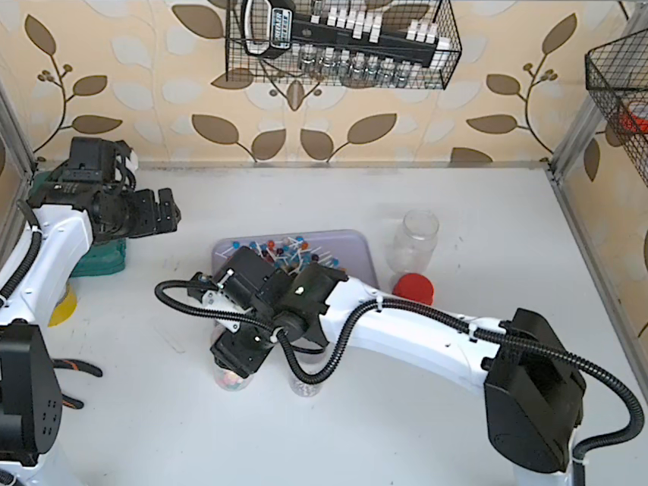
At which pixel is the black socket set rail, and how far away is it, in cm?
(269, 26), 87.6 cm
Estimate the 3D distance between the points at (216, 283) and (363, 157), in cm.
68.2
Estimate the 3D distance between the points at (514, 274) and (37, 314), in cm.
87.2
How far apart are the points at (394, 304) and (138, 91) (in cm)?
74.8
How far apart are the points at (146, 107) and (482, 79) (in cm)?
66.9
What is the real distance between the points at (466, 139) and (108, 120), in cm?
76.3
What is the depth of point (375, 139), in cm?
120.9
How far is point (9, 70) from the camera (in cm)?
108.4
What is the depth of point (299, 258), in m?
1.047
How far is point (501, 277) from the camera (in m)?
1.046
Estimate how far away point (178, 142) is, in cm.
122.0
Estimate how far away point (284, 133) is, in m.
1.202
